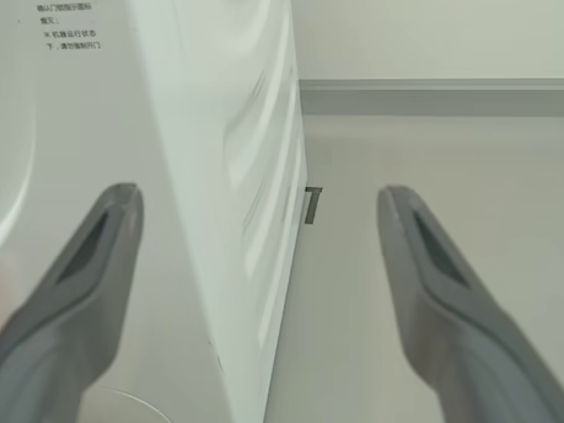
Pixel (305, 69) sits ninety-six centimetres from the camera.
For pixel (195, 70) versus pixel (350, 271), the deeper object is pixel (350, 271).
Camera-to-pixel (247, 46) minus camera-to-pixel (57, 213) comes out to fifteen centimetres.
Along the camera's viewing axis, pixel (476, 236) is eighty centimetres out.
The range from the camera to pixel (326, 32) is ninety-two centimetres.
